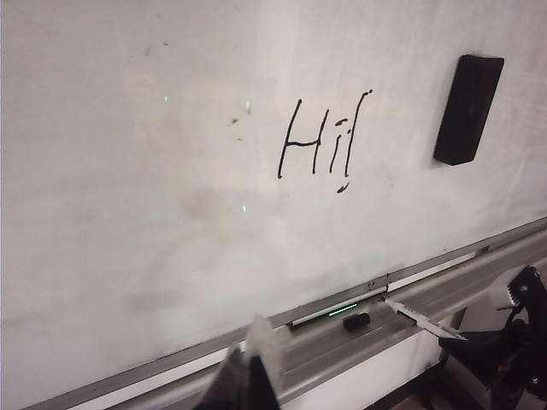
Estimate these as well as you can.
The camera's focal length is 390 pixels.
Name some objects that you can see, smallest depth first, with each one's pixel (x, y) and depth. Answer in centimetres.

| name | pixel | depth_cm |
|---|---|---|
| whiteboard | [176, 174] | 29.9 |
| black whiteboard eraser | [475, 79] | 43.9 |
| black whiteboard eraser | [354, 322] | 50.3 |

